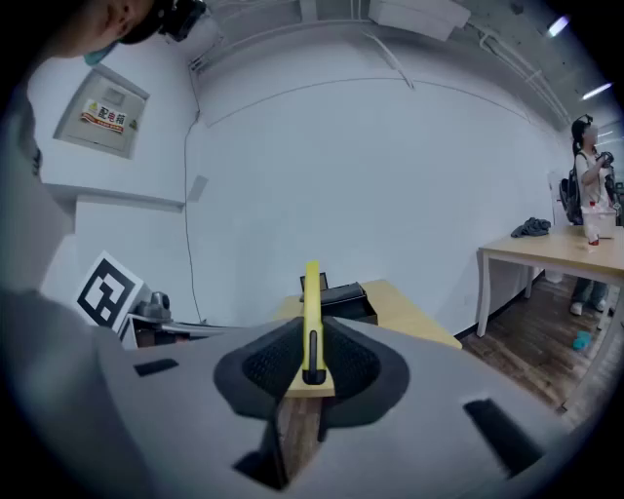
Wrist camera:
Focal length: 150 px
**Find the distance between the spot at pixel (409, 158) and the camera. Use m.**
Around 0.744 meters.

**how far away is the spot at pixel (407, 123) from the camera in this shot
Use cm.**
71.9 centimeters.

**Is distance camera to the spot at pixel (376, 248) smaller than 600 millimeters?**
no

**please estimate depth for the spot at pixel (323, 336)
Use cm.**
About 10.3 centimeters.

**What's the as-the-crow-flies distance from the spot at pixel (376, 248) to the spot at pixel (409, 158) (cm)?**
About 61.0 centimeters apart.

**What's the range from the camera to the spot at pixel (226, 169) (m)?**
Roughly 0.858 meters from the viewpoint.

